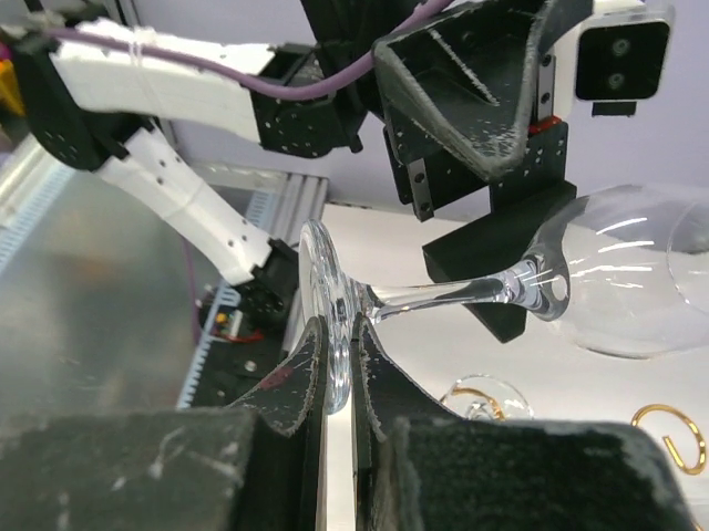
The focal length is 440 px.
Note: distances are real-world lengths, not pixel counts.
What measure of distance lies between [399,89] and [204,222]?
364 mm

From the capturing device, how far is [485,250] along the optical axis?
0.235 metres

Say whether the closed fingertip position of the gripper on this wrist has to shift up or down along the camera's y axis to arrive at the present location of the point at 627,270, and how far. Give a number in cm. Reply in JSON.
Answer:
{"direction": "up", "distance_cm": 2.0}

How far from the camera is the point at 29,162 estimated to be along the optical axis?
2.648 ft

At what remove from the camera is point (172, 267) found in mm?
696

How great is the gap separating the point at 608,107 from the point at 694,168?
622 millimetres

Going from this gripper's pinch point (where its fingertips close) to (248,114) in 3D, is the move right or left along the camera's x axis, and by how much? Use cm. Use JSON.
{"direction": "left", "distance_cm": 7.6}

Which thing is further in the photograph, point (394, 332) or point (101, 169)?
point (394, 332)

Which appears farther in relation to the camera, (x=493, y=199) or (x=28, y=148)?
(x=28, y=148)

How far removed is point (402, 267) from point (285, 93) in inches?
18.50

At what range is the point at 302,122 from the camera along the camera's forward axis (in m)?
0.307

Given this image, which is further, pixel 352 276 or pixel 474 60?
pixel 352 276

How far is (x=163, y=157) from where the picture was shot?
0.449 meters

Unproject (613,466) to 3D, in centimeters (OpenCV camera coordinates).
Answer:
(1.9, 1.5, 3.2)

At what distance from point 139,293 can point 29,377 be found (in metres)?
0.175

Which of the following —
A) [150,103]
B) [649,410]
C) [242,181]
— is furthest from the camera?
[242,181]

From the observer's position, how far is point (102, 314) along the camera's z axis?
639 millimetres

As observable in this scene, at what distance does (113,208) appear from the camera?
756mm

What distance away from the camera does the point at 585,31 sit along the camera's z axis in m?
0.223

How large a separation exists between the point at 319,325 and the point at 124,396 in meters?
0.552

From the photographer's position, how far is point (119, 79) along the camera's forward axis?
34.3 centimetres

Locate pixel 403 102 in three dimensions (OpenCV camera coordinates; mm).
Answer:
(20, -67, 172)

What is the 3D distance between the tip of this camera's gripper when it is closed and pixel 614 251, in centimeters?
10.4

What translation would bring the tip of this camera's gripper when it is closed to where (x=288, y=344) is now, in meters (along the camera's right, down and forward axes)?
(-0.092, 0.090, 0.485)

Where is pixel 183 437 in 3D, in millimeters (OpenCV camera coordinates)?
(-13, 13, 33)

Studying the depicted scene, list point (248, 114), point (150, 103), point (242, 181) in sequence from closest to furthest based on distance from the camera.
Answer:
point (248, 114)
point (150, 103)
point (242, 181)
